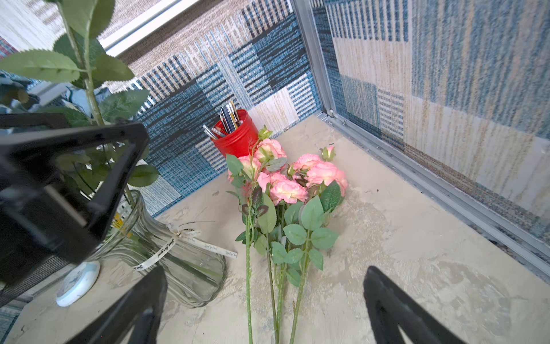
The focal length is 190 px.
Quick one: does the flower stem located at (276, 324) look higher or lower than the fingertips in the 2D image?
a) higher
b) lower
b)
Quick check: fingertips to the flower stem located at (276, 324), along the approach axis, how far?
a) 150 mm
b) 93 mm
b)
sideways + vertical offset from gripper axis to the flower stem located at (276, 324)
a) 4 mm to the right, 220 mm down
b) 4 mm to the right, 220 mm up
a)
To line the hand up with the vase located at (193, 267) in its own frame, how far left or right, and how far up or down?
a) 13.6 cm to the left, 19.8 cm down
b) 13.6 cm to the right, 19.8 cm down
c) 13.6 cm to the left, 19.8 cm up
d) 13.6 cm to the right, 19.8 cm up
a)
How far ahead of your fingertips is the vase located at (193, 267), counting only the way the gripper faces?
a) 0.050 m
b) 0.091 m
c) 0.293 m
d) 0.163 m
d)
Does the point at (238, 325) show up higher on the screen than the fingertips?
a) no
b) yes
a)
